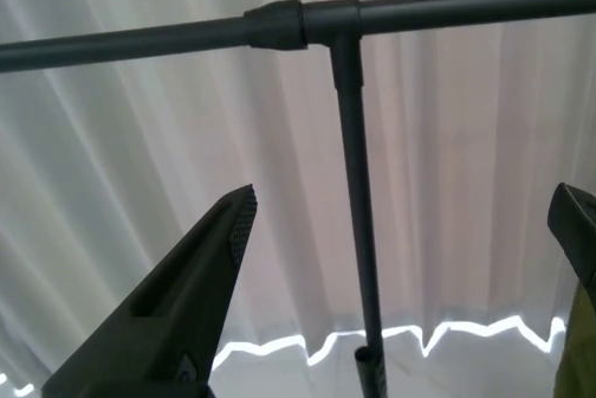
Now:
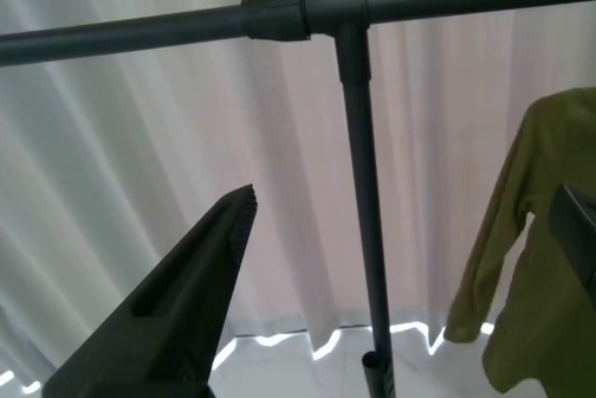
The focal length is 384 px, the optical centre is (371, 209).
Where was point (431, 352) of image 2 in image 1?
[424, 354]
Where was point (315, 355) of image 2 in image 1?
[309, 361]
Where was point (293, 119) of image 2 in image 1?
[289, 125]
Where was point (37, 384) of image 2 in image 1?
[30, 387]
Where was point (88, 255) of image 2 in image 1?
[83, 260]
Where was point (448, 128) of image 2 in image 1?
[440, 135]
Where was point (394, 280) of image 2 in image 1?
[388, 284]
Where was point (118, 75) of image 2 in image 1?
[116, 81]
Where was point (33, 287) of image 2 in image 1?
[27, 292]
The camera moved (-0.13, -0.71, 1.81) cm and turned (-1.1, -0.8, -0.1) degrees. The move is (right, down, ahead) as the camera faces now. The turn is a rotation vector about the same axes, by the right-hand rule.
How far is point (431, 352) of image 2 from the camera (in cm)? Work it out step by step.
In image 1: (424, 354)
Lens distortion: small
With the camera's turn undone = (424, 354) rotated by (1.1, 0.8, 0.1) degrees = (429, 346)
Parallax in y = 346 - 352 = -6 px, too small to triangulate
Estimated depth ~ 130.0 cm
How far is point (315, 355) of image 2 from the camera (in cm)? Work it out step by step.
In image 1: (309, 361)
Lens distortion: small
With the camera's turn undone = (309, 361) rotated by (1.1, 0.8, 0.1) degrees = (315, 352)
Parallax in y = 352 - 355 = -3 px, too small to triangulate
Estimated depth ~ 132.7 cm
